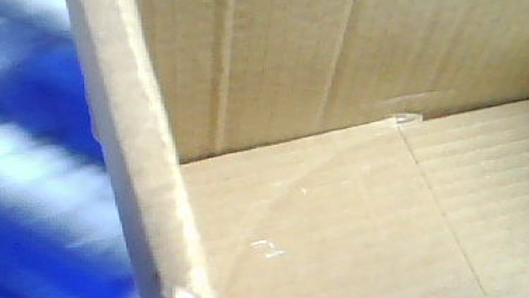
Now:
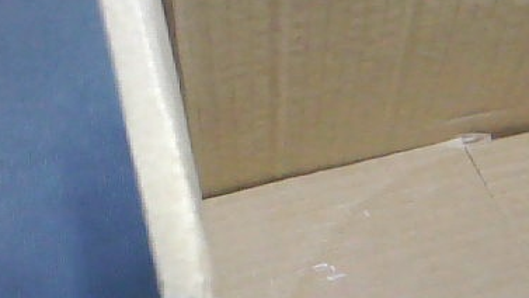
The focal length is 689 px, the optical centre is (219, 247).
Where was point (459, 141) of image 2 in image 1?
[393, 120]
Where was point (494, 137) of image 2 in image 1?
[426, 117]
